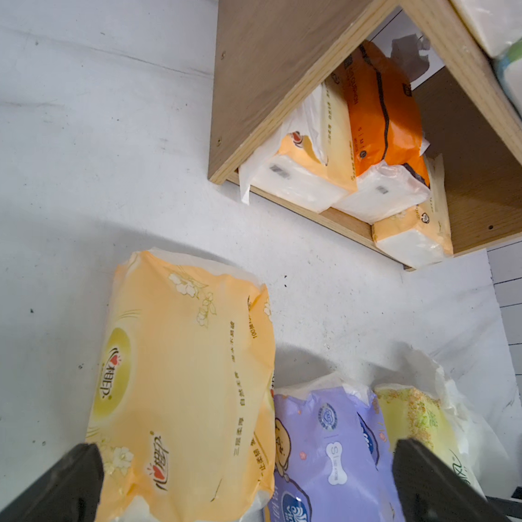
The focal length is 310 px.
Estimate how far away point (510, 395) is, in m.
0.545
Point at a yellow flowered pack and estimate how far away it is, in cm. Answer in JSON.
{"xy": [182, 431], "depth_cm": 14.3}
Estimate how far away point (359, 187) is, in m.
0.287
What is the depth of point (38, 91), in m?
0.194
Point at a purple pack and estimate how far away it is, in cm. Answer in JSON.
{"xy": [332, 510], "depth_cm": 18.2}
